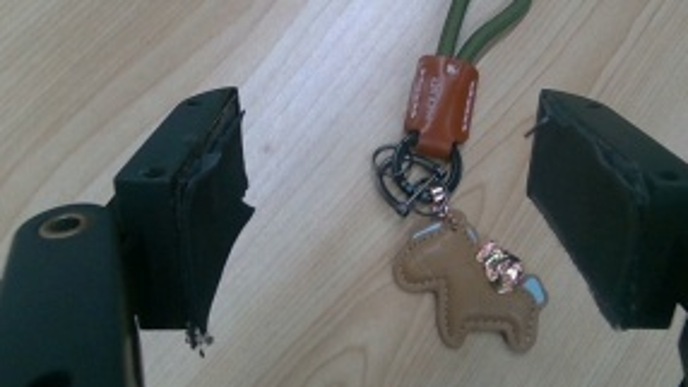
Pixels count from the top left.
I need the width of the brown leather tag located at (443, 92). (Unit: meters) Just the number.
0.024
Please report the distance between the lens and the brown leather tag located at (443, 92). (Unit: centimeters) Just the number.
20.5
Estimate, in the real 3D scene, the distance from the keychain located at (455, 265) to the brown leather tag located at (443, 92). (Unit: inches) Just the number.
2.6
